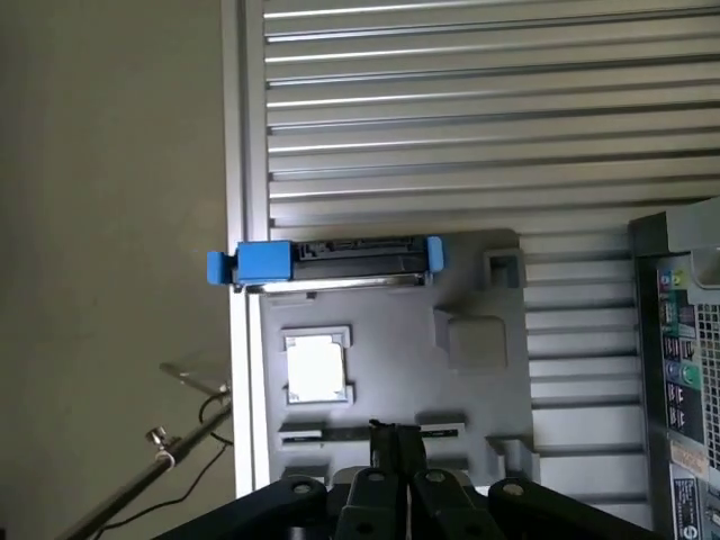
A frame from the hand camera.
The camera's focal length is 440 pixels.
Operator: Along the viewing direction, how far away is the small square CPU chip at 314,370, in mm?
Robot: Approximately 349 mm.
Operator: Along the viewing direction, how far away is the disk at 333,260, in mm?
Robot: Approximately 218 mm.
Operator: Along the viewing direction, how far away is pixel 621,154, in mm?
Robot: Approximately 365 mm.
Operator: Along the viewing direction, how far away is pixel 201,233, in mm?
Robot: Approximately 1245 mm.
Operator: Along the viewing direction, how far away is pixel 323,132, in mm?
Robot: Approximately 380 mm.
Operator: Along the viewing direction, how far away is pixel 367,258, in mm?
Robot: Approximately 217 mm.
